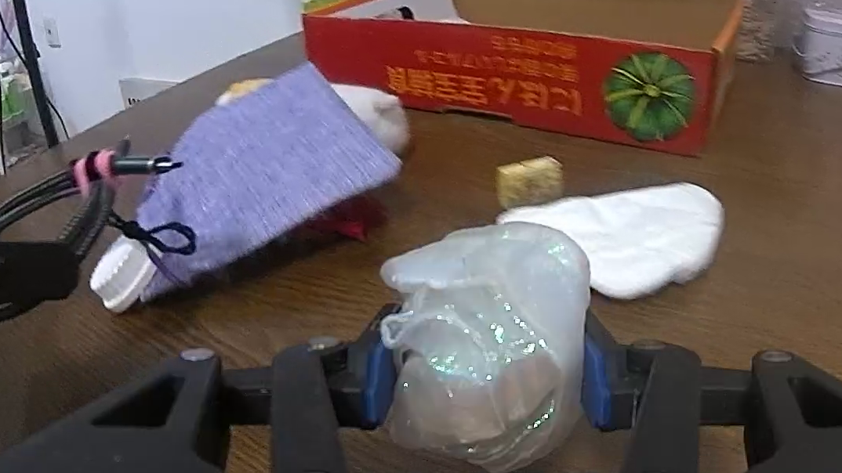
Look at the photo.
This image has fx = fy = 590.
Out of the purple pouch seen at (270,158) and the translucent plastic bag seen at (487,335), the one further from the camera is the purple pouch.
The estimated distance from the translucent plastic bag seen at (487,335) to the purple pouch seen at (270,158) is 19.6 cm.
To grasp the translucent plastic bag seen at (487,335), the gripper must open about 3.9 cm.
